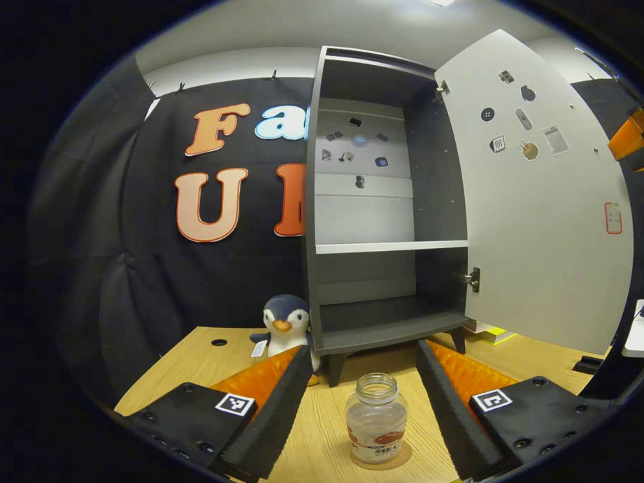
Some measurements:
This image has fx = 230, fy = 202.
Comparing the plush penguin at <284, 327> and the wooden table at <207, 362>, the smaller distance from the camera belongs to the plush penguin.
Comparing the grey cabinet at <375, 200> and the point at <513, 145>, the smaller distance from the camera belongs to the point at <513, 145>.
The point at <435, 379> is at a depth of 8.8 cm.
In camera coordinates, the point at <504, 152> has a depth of 29.5 cm.
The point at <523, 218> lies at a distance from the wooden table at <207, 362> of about 84.2 cm.
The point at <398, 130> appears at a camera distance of 73.2 cm.
